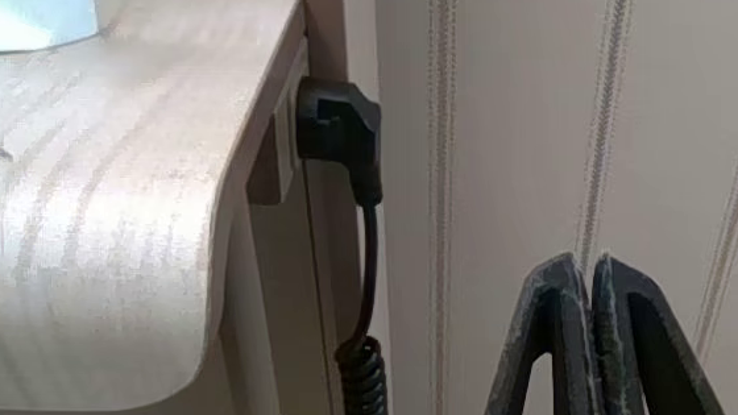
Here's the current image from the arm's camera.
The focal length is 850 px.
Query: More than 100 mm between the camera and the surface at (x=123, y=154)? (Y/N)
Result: Y.
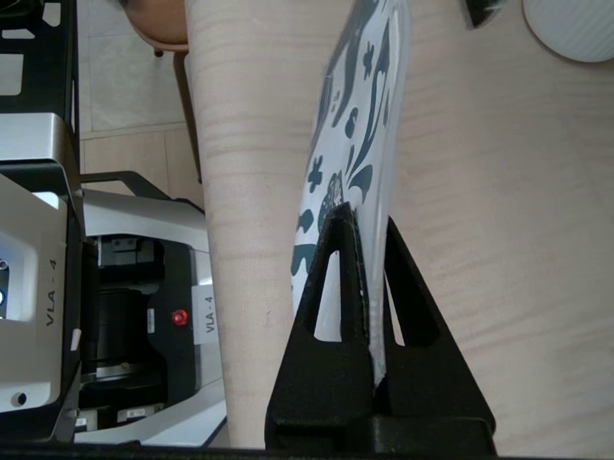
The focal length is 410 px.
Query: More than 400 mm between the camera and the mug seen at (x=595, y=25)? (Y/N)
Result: N.
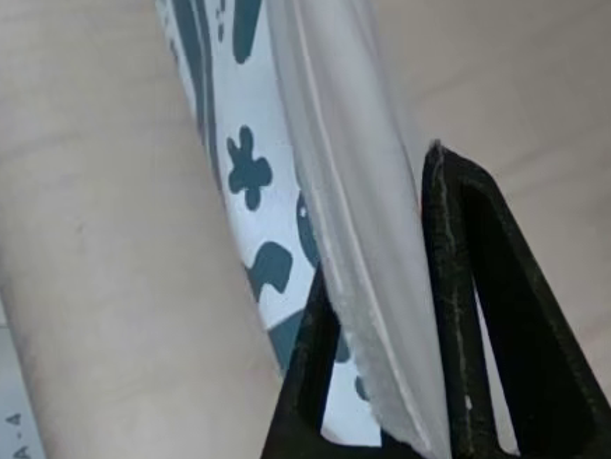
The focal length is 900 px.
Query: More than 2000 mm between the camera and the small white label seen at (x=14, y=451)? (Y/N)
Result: N.
